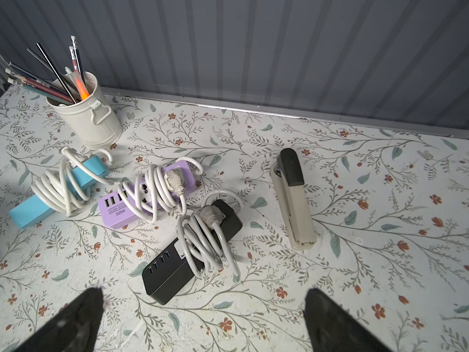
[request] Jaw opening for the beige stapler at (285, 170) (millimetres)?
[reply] 45 millimetres or so.
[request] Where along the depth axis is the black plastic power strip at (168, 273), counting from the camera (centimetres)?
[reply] It's roughly 28.1 centimetres from the lens.
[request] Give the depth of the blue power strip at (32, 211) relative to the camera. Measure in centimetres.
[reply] It's roughly 33.5 centimetres from the lens.
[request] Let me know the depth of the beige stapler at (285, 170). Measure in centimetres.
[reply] That's 33.3 centimetres.
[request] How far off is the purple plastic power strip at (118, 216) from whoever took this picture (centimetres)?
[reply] 32.8 centimetres.
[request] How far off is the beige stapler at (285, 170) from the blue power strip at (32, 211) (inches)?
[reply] My estimate is 16.2 inches.
